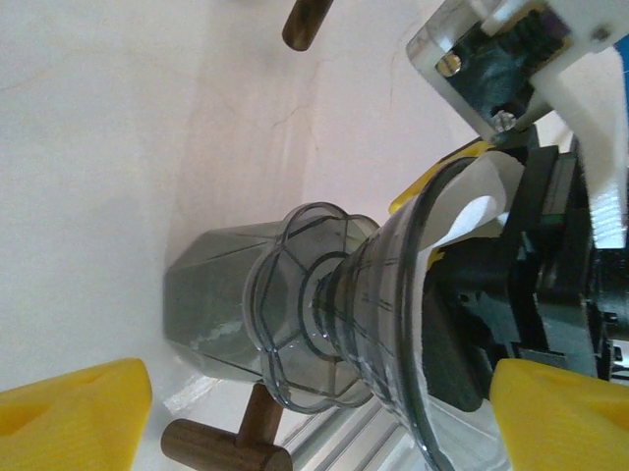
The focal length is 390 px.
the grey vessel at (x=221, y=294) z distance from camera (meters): 0.18
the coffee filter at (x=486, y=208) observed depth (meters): 0.12
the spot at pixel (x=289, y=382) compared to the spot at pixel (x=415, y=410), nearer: spot at pixel (x=415, y=410)
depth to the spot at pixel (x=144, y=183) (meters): 0.22
